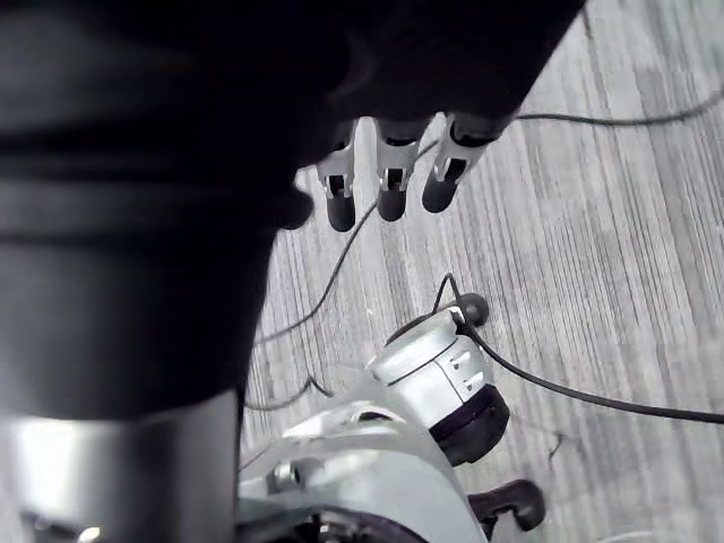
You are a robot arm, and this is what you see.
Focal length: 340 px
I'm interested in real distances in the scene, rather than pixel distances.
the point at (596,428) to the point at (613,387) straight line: 6.7 cm
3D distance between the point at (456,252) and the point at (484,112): 50.5 cm
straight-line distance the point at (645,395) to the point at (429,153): 49.7 cm
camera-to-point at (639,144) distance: 51.8 cm
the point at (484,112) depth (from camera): 8.5 cm
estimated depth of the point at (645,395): 50.0 cm
